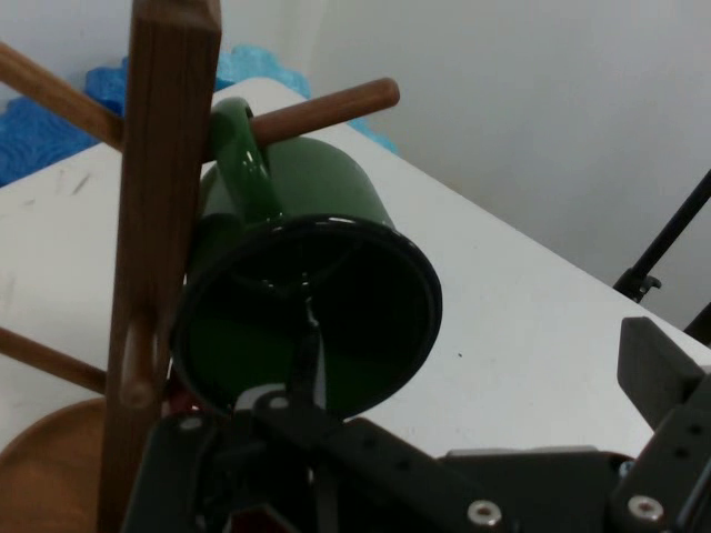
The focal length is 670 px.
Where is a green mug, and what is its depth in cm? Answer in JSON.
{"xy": [294, 232], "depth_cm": 19.1}
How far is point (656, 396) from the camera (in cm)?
16.2
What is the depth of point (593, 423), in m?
0.521
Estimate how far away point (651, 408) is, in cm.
16.5
